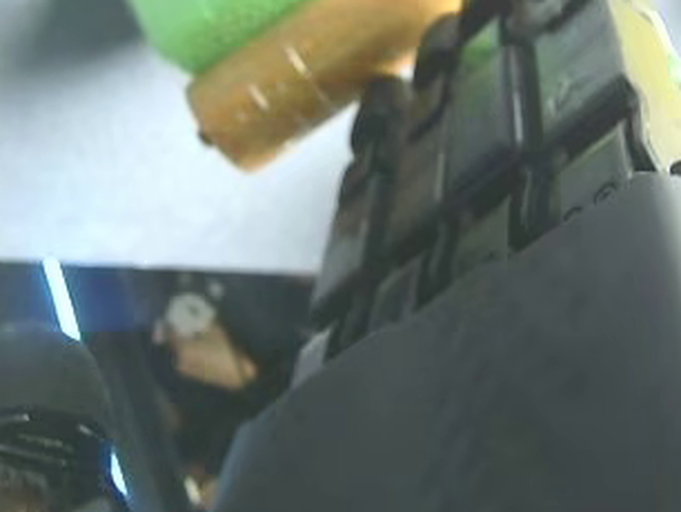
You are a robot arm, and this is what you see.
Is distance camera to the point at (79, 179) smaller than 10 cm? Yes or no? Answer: no
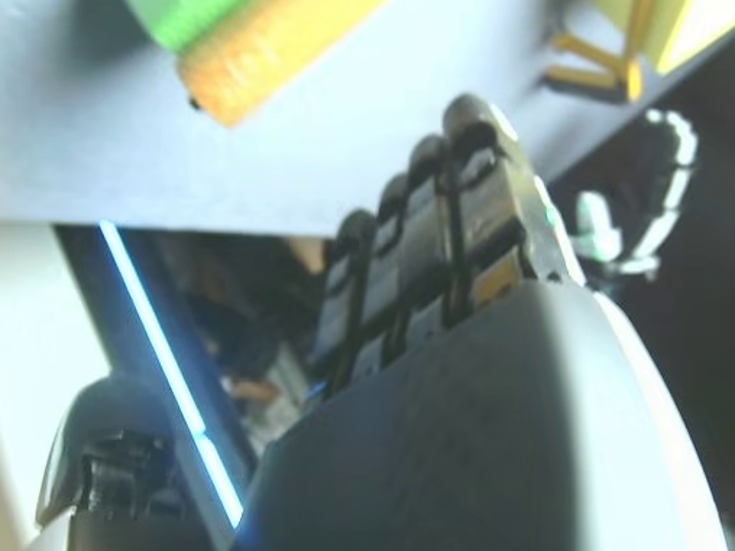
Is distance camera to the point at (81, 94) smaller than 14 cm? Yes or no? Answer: no
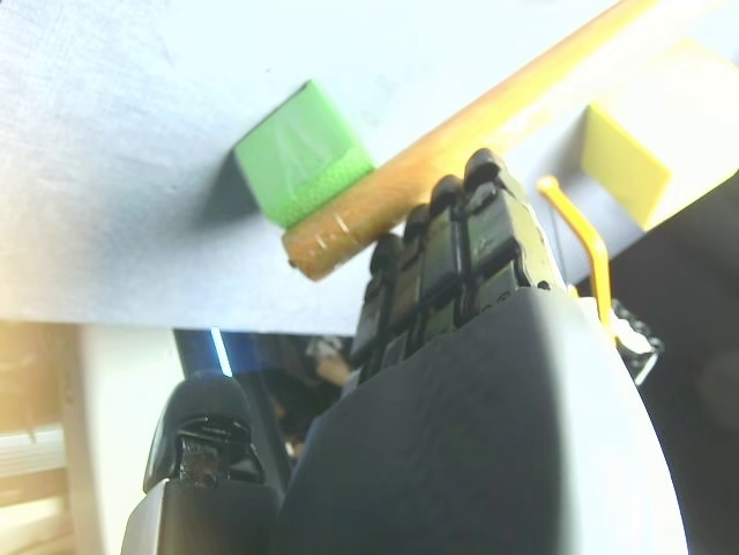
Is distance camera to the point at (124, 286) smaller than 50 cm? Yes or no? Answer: yes
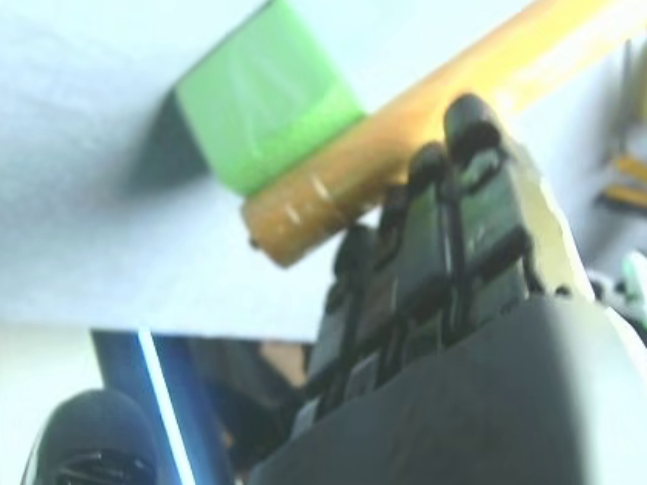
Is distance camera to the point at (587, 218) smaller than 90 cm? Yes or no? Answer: yes
